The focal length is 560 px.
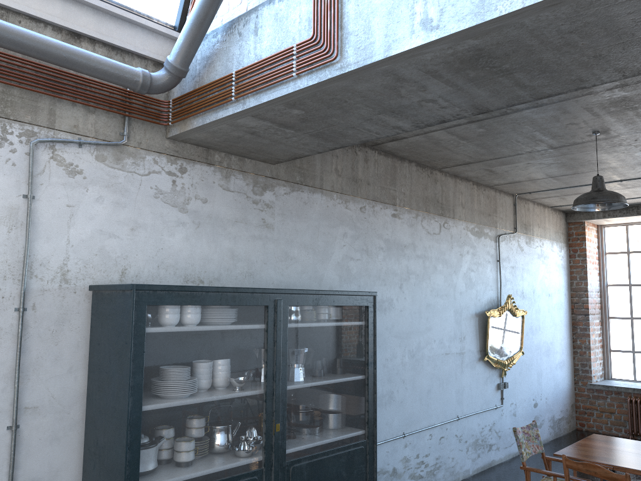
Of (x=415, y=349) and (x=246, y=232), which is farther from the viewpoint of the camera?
(x=415, y=349)

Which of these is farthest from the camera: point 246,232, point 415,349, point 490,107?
point 415,349

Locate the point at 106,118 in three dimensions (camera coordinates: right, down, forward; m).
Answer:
(-1.50, -0.86, 3.88)

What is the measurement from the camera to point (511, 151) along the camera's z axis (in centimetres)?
624

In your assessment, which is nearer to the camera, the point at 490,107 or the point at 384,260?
the point at 490,107

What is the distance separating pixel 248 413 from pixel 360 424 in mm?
1259

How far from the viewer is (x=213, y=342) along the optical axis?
12.2 feet

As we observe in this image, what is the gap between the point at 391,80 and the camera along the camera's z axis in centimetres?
308

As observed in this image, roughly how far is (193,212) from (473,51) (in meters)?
2.49

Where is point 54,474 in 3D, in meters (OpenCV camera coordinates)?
(-1.66, 1.46, 3.47)

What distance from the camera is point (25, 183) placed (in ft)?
11.4

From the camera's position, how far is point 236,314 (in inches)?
153

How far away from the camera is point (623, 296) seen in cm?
1022

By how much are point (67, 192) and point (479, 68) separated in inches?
105

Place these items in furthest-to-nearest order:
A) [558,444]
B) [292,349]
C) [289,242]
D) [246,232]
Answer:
[558,444] → [289,242] → [246,232] → [292,349]

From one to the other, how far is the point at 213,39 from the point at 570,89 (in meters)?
2.36

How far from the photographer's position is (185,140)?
427 cm

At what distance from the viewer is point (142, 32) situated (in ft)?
13.5

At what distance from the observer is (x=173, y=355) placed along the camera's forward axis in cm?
350

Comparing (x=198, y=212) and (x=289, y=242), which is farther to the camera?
(x=289, y=242)

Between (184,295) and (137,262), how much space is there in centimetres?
63

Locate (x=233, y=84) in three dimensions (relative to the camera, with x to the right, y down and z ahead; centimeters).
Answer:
(-57, -102, 363)

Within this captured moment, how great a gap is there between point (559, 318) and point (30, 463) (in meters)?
8.64
